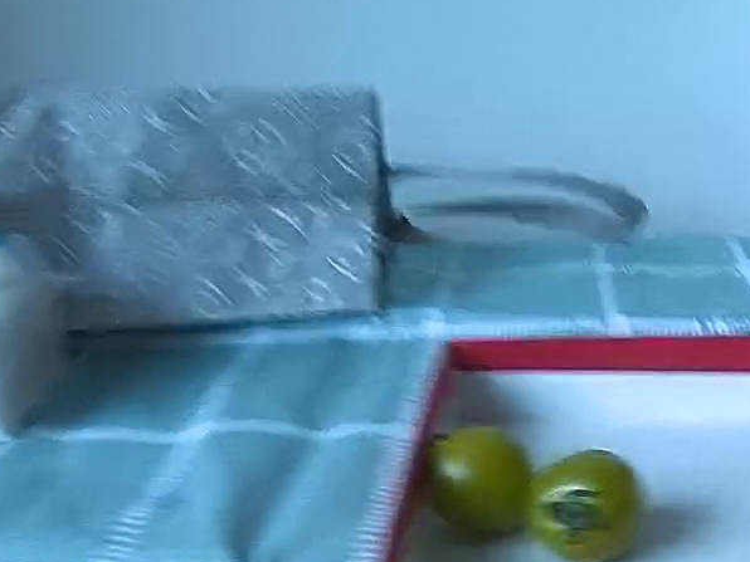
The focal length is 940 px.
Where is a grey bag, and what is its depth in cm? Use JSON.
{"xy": [162, 205], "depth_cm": 47.2}
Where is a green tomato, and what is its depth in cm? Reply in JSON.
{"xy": [582, 501], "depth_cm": 27.0}
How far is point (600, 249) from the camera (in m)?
0.585
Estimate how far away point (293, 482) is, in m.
0.341
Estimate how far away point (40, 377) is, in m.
0.421
